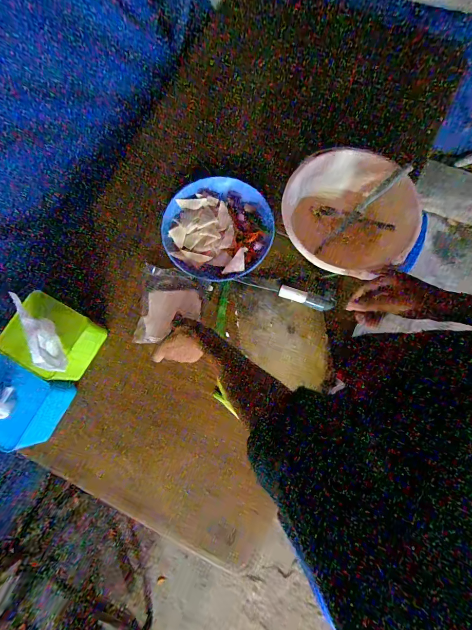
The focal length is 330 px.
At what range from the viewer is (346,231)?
2.221 feet

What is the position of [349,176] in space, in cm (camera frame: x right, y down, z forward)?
(22.5, -27.5, 66.2)

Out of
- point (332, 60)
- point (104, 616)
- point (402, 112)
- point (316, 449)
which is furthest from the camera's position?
point (402, 112)

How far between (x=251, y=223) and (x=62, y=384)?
0.48m

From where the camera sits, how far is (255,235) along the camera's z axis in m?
0.67

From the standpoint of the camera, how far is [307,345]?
0.64m

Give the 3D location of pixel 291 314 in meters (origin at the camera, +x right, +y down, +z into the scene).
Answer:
(0.109, -0.001, 0.640)

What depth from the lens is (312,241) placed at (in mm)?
701

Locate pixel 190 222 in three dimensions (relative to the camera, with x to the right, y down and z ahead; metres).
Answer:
(-0.093, -0.190, 0.678)

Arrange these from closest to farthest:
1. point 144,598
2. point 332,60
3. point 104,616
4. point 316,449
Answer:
point 316,449 < point 104,616 < point 144,598 < point 332,60

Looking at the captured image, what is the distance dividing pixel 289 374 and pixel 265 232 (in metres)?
0.29

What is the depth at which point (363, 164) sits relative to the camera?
0.64 metres

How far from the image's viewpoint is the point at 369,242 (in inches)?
26.51

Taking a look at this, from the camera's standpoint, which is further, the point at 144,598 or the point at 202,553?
the point at 202,553

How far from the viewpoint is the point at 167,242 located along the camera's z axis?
673mm

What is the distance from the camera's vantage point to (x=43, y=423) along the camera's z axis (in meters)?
0.57

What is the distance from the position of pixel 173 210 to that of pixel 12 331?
374 mm

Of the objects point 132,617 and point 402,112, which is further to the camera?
point 402,112

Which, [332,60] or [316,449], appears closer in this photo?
[316,449]

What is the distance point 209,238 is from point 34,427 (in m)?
0.47

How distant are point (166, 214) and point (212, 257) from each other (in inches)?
5.44

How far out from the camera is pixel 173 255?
0.66 meters

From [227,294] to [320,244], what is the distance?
0.746 feet
